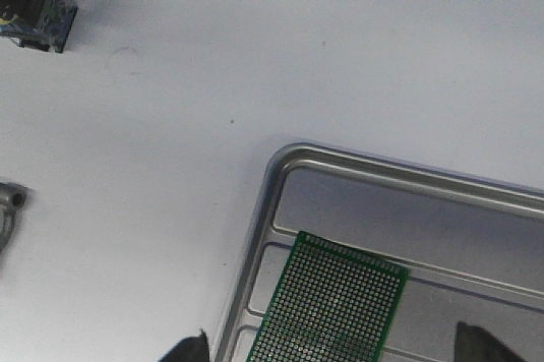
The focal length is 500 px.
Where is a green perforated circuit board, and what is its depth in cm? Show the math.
Position in the image: (321, 335)
Opposite edges: (269, 304), (381, 348)
Apparent size = √((381 − 269)² + (348 − 304)²) = 120 px
Actual size ≈ 5.9 cm
Distance from the camera = focal length × actual size ÷ apparent size = 500 × 5.9 ÷ 120 = 24.6 cm
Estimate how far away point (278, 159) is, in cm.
26.4
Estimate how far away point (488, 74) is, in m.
0.27
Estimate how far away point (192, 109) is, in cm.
28.5
